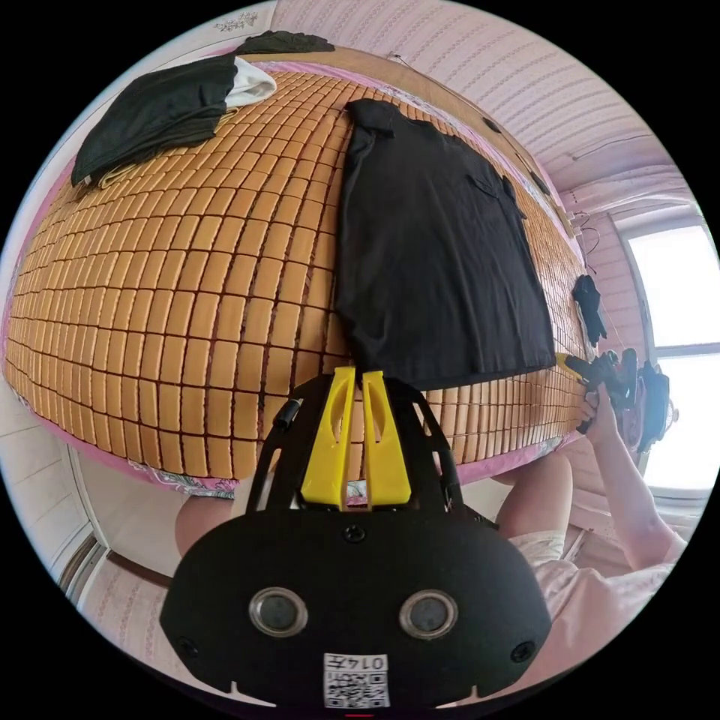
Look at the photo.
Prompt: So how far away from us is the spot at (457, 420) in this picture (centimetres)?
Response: 24cm

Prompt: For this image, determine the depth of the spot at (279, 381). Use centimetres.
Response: 17cm

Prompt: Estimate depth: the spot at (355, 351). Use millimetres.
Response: 196mm

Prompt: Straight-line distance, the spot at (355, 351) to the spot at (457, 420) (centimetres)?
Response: 16cm

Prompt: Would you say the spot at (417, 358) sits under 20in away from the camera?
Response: yes

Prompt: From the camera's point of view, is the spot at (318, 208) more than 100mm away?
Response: yes

